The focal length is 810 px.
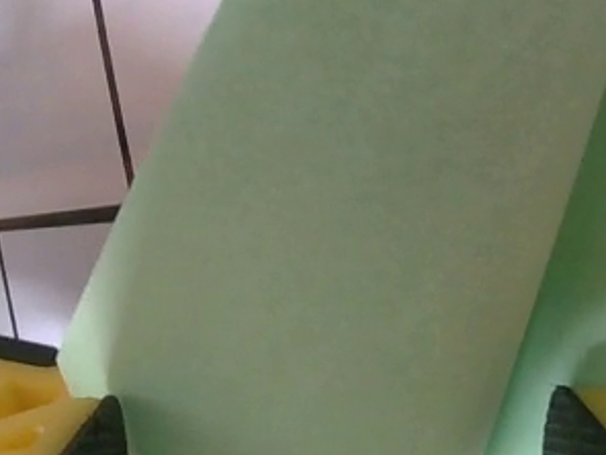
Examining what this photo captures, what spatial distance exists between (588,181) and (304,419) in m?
0.043

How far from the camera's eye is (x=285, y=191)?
8.6 centimetres

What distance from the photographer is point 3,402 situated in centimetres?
12.3

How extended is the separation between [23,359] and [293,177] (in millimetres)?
71

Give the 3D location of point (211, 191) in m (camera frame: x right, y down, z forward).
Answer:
(-0.010, -0.004, 0.088)

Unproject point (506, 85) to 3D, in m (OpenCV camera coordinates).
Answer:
(0.020, -0.014, 0.078)

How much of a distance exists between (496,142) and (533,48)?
0.010 m

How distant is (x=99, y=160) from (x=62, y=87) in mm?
24

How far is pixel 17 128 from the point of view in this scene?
0.742ft

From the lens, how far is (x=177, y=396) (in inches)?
3.91

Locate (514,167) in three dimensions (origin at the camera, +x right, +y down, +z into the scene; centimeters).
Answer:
(2.2, -0.6, 8.2)

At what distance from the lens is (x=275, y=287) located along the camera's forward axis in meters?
0.091

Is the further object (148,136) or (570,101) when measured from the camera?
(148,136)

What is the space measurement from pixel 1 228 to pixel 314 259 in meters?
0.190

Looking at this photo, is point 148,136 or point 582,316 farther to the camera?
point 148,136

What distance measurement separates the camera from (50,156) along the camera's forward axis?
0.695 feet

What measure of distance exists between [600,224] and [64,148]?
148mm

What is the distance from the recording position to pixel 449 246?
0.282 feet

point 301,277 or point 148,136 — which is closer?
point 301,277

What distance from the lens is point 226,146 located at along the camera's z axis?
0.086m

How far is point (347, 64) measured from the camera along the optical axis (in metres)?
0.080
